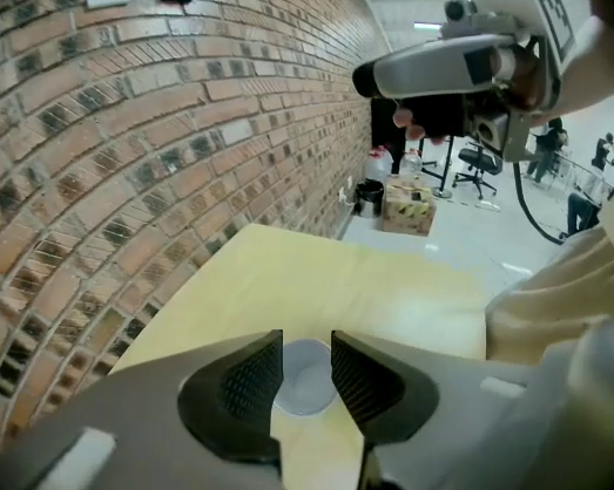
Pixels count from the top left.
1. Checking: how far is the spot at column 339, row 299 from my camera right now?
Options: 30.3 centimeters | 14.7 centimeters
30.3 centimeters
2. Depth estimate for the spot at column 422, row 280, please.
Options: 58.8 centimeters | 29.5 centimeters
29.5 centimeters
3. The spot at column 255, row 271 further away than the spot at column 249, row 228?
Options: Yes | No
No
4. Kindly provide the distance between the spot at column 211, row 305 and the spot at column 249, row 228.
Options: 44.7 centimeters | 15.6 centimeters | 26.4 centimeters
26.4 centimeters
